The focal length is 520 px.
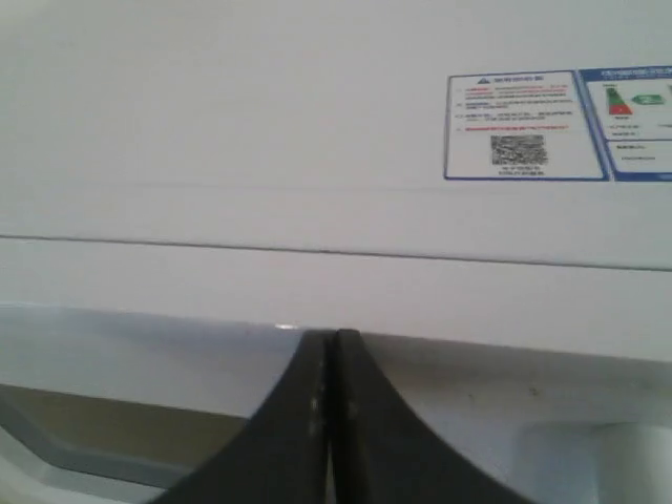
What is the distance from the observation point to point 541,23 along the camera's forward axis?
226 millimetres

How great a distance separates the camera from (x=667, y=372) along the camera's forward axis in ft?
0.348

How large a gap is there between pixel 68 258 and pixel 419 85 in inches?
5.39

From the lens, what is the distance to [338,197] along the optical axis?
15.7cm

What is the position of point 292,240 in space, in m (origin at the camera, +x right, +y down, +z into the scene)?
(-0.012, 0.003, 0.146)

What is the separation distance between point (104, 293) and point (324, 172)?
7.4 cm

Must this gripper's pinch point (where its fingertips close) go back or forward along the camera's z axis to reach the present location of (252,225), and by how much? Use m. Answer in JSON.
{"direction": "forward", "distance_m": 0.034}

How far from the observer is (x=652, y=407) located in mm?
113

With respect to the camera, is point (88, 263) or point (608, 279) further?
point (88, 263)

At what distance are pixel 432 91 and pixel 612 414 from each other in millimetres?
125

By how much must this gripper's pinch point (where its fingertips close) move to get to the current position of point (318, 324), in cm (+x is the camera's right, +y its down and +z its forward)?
(-0.3, -0.9, 0.4)

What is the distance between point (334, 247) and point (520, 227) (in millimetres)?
50

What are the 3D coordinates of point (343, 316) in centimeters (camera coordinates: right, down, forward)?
(0.2, 2.1, 12.4)

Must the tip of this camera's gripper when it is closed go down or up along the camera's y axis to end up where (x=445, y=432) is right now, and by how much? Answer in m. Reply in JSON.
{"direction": "down", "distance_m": 0.021}

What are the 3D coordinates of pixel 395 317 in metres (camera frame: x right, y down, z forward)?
(0.014, 0.020, 0.122)

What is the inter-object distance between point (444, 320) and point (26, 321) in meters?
0.118

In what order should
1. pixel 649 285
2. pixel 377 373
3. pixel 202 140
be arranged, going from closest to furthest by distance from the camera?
pixel 377 373 → pixel 649 285 → pixel 202 140

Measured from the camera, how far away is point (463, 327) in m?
0.117

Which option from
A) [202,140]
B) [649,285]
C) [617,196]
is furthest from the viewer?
[202,140]

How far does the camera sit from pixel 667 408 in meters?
0.113

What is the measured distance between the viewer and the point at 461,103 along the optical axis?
0.187m

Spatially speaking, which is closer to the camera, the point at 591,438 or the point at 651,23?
the point at 591,438

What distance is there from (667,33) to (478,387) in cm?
16.9

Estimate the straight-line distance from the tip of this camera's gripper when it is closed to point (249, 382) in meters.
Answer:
0.036

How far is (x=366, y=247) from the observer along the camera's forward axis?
140 millimetres

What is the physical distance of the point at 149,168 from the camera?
18.5 cm
